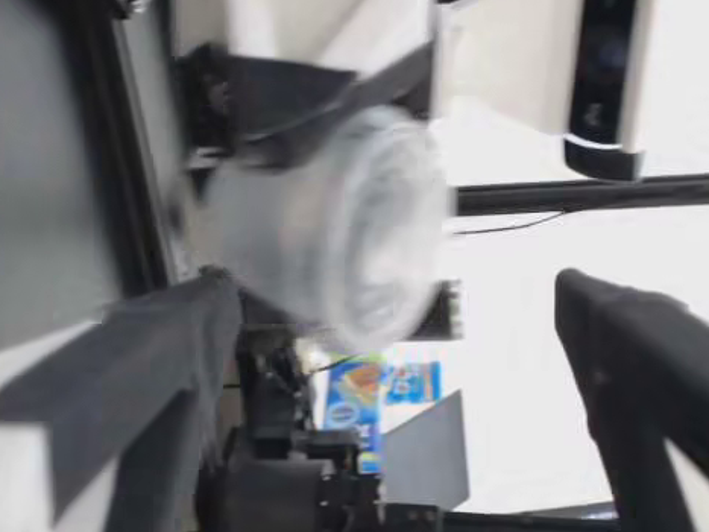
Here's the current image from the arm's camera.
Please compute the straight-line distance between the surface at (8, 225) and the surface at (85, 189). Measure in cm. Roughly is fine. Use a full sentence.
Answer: The distance from the surface at (8, 225) to the surface at (85, 189) is 9 centimeters.
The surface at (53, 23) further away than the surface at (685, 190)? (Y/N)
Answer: N
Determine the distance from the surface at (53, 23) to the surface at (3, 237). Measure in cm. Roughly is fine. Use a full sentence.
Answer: The segment joining the surface at (53, 23) and the surface at (3, 237) has a length of 12 centimeters.
